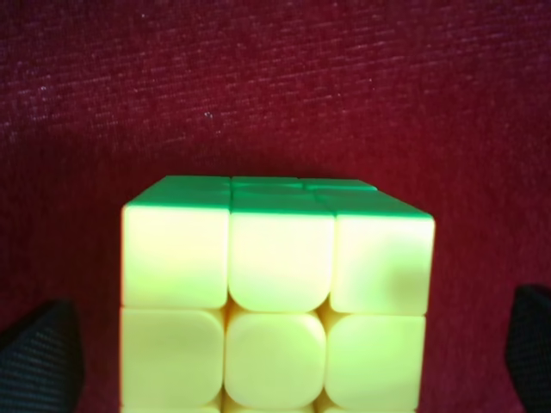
Which one is closer up, the spot at 103,15 or the cube near 275,301? Return JSON.
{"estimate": "cube near 275,301"}
The spot at 286,292 is how far from the camera? (Unit: millimetres) Return JSON.
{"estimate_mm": 102}
is the spot at 203,132 further away than 110 millimeters from cam
Return JSON.
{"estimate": true}
The spot at 80,104: less than 250 millimeters from camera? Return JSON.
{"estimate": true}
Determine whether the spot at 318,353 or the spot at 466,103 is closer to the camera. Return JSON.
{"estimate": "spot at 318,353"}
Work out how far the spot at 3,45 is from the camera's viewpoint. (Unit: millimetres) Return JSON.
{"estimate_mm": 135}
